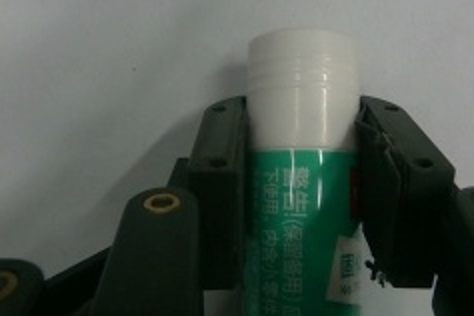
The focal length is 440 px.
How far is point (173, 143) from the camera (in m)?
0.107
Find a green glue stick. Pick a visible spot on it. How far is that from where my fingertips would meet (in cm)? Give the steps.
Where the fingertips would meet: at (299, 146), depth ≈ 11.2 cm
Green glue stick: at (303, 237), depth ≈ 7.4 cm
Ahead = object depth − fingertip depth = 7.4 − 11.2 = -3.8 cm
Right of the fingertips ≈ -0.3 cm
Down from the fingertips ≈ 1.3 cm
Straight-line distance = √(ahead² + right² + down²) = √((-3.8)² + (-0.3)² + 1.3²) = 4.0 cm
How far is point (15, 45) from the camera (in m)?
0.109
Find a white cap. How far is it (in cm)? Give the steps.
Position in the image: (303, 59)
Edge pixels: (304, 29), (304, 147)
Size in pixels = 147 − 29 = 118 px
True size ≈ 2.2 cm
Depth = focal length × true size / size in pixels = 440 × 2.2 / 118 = 8.2 cm
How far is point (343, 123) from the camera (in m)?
0.079
